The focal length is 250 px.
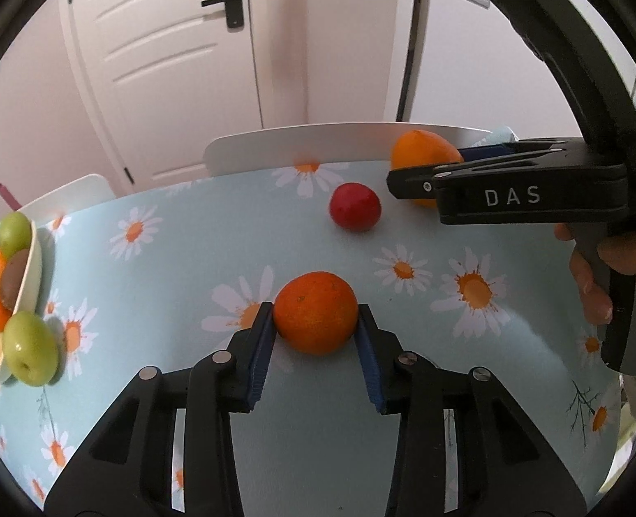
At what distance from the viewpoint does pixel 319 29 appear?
433 mm

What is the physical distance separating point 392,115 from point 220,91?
88.3 centimetres

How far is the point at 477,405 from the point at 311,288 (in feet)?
0.256

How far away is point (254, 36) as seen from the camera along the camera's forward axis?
62.9 cm

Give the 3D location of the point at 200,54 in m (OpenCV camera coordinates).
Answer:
(-0.441, -0.755, 0.634)

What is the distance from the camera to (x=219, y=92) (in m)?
0.796

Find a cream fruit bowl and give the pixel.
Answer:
(29,266)

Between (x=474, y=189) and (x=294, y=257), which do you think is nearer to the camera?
(x=474, y=189)

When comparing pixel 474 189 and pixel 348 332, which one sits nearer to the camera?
pixel 474 189

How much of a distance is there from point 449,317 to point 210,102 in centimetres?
109.5

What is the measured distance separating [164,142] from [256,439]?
1232 mm

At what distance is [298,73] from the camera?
0.795 meters

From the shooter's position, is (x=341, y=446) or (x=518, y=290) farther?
(x=518, y=290)

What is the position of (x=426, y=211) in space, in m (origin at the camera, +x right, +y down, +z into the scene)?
(0.082, -0.035, 0.175)

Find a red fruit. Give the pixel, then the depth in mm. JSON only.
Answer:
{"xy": [353, 206], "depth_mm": 147}

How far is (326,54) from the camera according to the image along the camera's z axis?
1.412 ft

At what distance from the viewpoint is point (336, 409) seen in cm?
10.5

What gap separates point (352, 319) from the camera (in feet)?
0.346

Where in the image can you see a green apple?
[29, 348]

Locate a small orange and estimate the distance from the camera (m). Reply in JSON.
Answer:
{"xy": [315, 312], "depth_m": 0.100}

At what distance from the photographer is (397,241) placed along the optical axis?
0.523 feet
